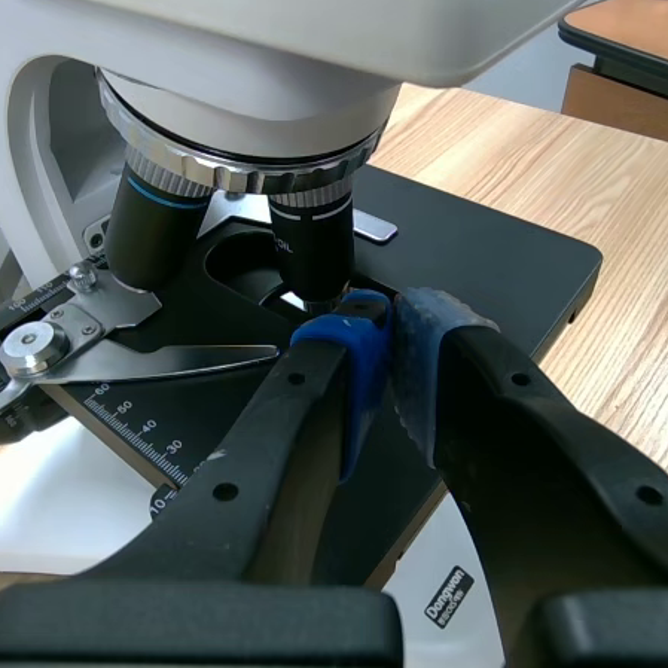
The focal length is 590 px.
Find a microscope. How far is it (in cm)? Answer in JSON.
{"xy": [173, 116], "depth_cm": 11.3}
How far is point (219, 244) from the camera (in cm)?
19.8
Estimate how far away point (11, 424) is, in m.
0.23
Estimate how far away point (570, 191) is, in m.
0.53
